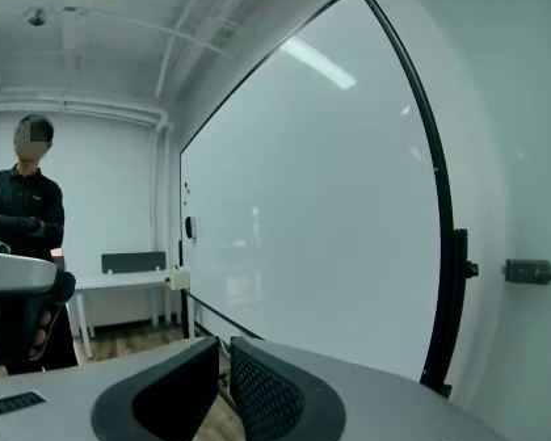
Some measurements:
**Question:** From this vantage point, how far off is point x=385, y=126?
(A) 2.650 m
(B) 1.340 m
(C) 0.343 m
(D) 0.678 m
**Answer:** (C) 0.343 m

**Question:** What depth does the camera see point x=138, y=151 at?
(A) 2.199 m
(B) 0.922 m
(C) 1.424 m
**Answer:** (A) 2.199 m

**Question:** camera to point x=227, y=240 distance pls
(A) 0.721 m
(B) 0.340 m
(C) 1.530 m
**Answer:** (A) 0.721 m

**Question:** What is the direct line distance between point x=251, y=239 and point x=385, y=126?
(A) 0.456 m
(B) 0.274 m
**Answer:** (A) 0.456 m

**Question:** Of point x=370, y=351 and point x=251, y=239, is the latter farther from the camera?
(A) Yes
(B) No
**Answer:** (A) Yes

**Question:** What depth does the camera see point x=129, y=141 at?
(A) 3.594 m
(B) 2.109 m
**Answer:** (B) 2.109 m

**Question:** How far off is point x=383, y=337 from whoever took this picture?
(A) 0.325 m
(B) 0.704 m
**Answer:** (A) 0.325 m

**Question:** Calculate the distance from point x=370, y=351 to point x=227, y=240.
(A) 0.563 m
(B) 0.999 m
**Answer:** (A) 0.563 m

